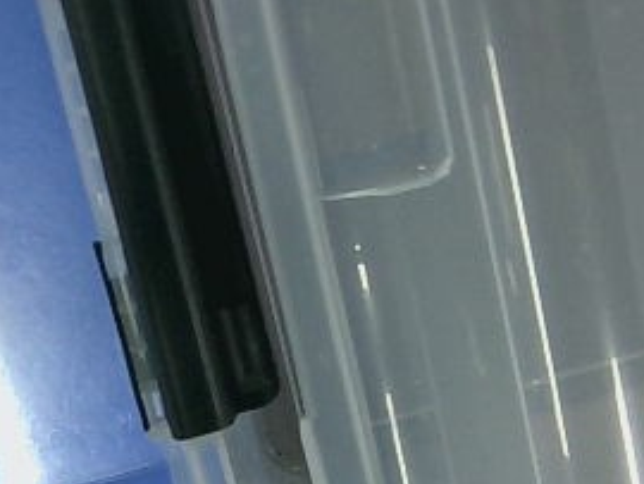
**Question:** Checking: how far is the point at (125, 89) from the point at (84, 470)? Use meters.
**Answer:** 0.233 m.

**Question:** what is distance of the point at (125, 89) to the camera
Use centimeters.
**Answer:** 27.5 cm.

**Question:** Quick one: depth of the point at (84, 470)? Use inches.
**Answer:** 18.0 in.

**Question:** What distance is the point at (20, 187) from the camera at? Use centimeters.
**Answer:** 44.1 cm.

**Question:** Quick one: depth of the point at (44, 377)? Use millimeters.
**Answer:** 451 mm.

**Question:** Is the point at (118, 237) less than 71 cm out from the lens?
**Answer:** Yes.

